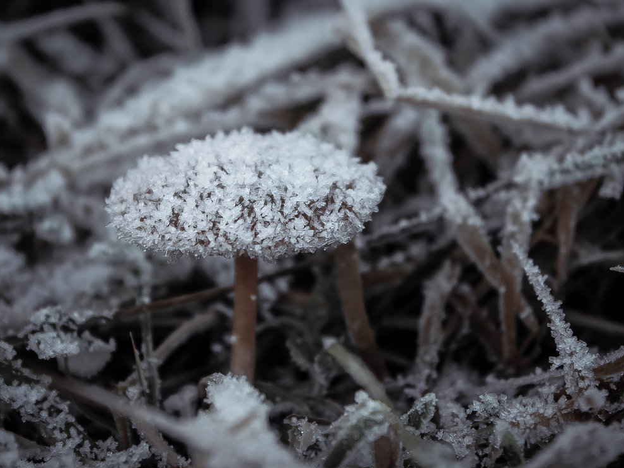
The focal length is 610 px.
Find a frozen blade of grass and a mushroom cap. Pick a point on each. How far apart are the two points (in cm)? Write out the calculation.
Frozen blade of grass: at (471, 231), depth ≈ 6.6 cm
Mushroom cap: at (245, 196), depth ≈ 4.6 cm
Gap in the image plane ≈ 2.3 cm
Depth gap = 6.6 - 4.6 = 2.0 cm
Distance = √(gap in the image plane² + depth gap²) = √(2.3² + 2.0²) = 3.0 cm
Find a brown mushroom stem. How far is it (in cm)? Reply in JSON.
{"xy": [356, 307], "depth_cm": 6.3}
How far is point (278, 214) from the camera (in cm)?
4.5
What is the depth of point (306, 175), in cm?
4.7
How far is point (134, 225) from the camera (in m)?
0.047
